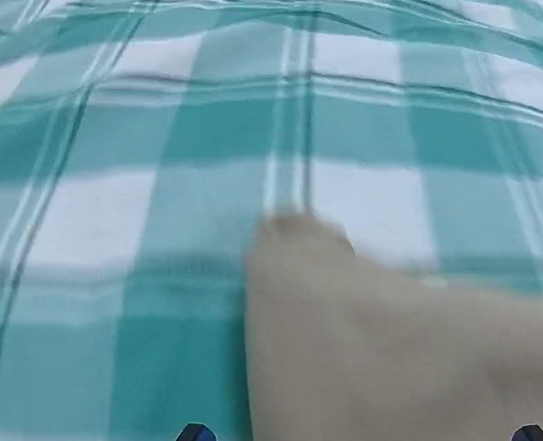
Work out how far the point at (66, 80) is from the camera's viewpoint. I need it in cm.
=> approximately 33.8 cm
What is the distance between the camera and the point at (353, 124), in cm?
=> approximately 30.0 cm
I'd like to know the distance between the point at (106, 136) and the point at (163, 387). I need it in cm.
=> approximately 19.1 cm
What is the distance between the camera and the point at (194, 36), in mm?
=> approximately 371 mm
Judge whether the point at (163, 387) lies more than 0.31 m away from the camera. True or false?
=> false
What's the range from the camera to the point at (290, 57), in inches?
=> approximately 13.8 in
